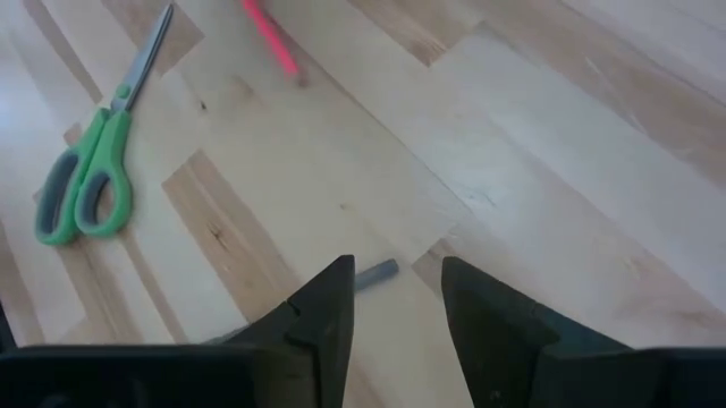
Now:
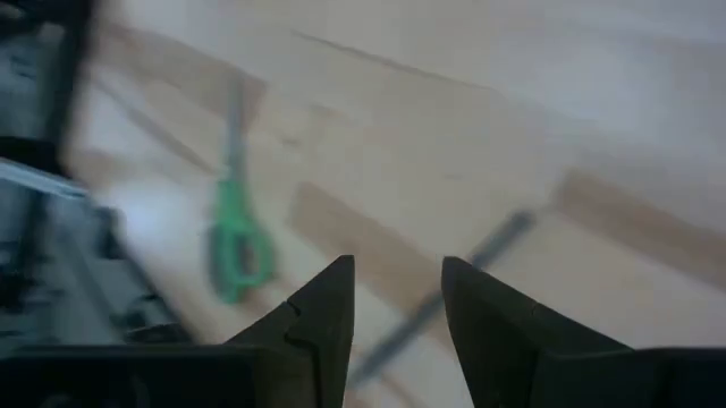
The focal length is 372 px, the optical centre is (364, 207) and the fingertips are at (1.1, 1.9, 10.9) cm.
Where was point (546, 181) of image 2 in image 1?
[421, 242]
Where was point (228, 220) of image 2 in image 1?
[97, 155]
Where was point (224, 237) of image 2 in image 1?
[82, 170]
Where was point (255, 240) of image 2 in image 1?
[119, 188]
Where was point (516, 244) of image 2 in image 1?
[378, 288]
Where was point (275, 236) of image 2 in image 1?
[143, 192]
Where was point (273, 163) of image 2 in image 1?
[174, 117]
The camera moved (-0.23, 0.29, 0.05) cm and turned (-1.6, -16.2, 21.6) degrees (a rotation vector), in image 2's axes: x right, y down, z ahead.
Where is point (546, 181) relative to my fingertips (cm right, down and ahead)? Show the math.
Same point in image 1: (421, 242)
Lens distortion: small
With the camera's turn undone = (421, 242) rotated by (1.6, 16.2, -21.6) degrees = (542, 188)
Parallax in y = 188 - 181 = 7 px, too small to triangulate
Estimated depth ≈ 18.0 cm
Right of the camera = (x - centre x) * depth / focal length = (546 - 364) * 18.0 / 372 = 8.8 cm
Down from the camera = (y - centre y) * depth / focal length = (181 - 207) * 18.0 / 372 = -1.3 cm
Offset = (right, down, depth) - fingertips = (8.8, -1.3, 18.0) - (1.1, 1.9, 10.9) = (7.7, -3.2, 7.1) cm
Between the fingers? no
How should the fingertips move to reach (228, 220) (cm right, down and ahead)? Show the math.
Same point in image 1: (97, 155)
Lens distortion: small
With the camera's turn undone = (97, 155) rotated by (1.6, 16.2, -21.6) degrees = (229, 223)
Parallax in y = 223 - 220 = 3 px, too small to triangulate
Estimated depth ≈ 30.0 cm
Right of the camera = (x - centre x) * depth / focal length = (228 - 364) * 30.0 / 372 = -11.0 cm
Down from the camera = (y - centre y) * depth / focal length = (220 - 207) * 30.0 / 372 = 1.0 cm
Offset = (right, down, depth) - fingertips = (-11.0, 1.0, 30.0) - (1.1, 1.9, 10.9) = (-12.1, -0.9, 19.1) cm
Between the fingers? no
